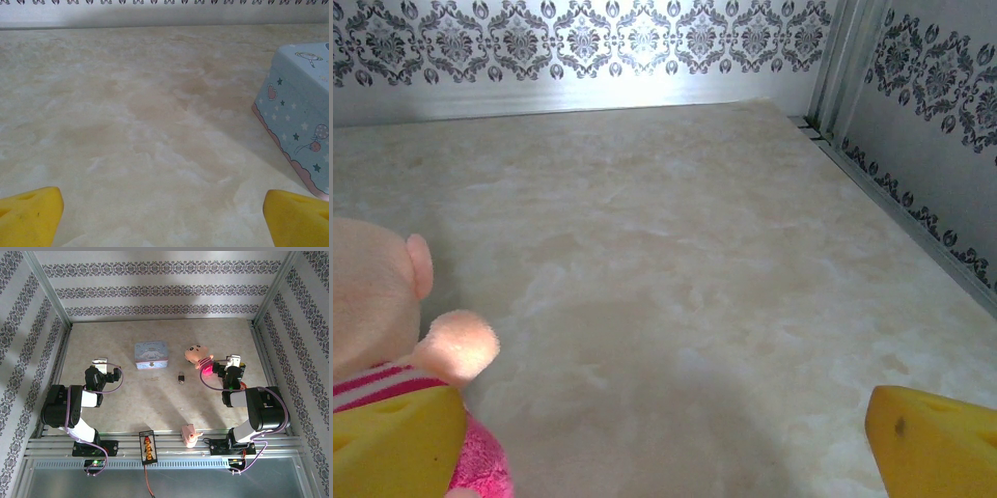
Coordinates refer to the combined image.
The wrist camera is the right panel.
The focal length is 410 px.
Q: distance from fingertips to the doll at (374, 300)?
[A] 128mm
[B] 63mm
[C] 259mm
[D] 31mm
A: [A] 128mm
